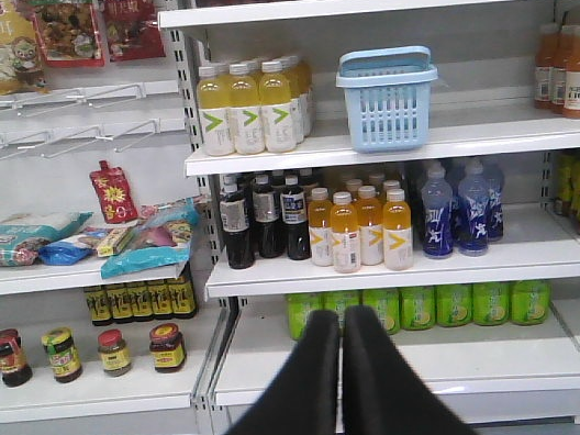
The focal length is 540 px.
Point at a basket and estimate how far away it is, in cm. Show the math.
Pixel: (385, 82)
Opposite edges: (384, 50), (393, 150)
Size in the image = sqrt((393 - 384)^2 + (150 - 50)^2) = 100 px
Physical size: about 19.6 cm
Depth = focal length * physical size / size in the image = 540 * 19.6 / 100 = 105.8 cm
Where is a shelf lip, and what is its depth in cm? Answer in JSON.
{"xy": [333, 3], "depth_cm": 102.1}
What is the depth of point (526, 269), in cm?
123.5
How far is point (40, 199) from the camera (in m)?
1.535
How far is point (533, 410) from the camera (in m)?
1.319
